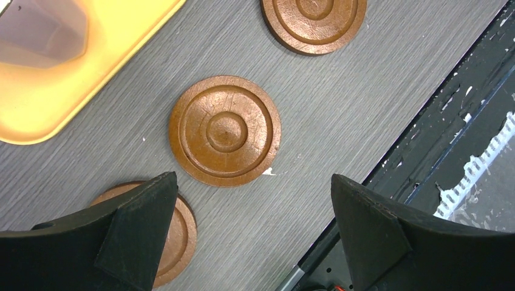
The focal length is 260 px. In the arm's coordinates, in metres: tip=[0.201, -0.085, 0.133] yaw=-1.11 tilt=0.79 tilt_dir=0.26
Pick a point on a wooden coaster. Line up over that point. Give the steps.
Wooden coaster: at (224, 131)
Going straight down, the gripper lands at: (231, 153)
Offset right in the image ≈ -0.007 m
Offset up in the image ≈ 0.022 m
Image right, in the arm's axes = (cos(yaw), sin(yaw)) = (cos(-1.11), sin(-1.11)) = (0.445, -0.896)
Image up, in the arm's axes = (-sin(yaw), cos(yaw)) = (0.896, 0.445)
Move = offset right × image right + offset up × image up = -0.007 × (0.445, -0.896) + 0.022 × (0.896, 0.445) = (0.017, 0.016) m
New position = tip + move = (0.201, -0.085) + (0.017, 0.016) = (0.218, -0.069) m
Distance to move = √(0.017² + 0.016²) = 0.023 m
Lined up to begin with (within 0.02 m)? 0.023 ≥ 0.02, so no
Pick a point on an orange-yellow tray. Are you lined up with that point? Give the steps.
Orange-yellow tray: at (45, 95)
Going straight down, the gripper lands at: (231, 153)
Offset right in the image ≈ -0.162 m
Offset up in the image ≈ 0.056 m
Image right, in the arm's axes = (cos(yaw), sin(yaw)) = (cos(-1.11), sin(-1.11)) = (0.445, -0.896)
Image up, in the arm's axes = (-sin(yaw), cos(yaw)) = (0.896, 0.445)
Move = offset right × image right + offset up × image up = -0.162 × (0.445, -0.896) + 0.056 × (0.896, 0.445) = (-0.022, 0.170) m
New position = tip + move = (0.201, -0.085) + (-0.022, 0.170) = (0.179, 0.085) m
Distance to move = √((-0.022)² + 0.170²) = 0.171 m
Lined up (within 0.02 m)? 0.171 ≥ 0.02, so no
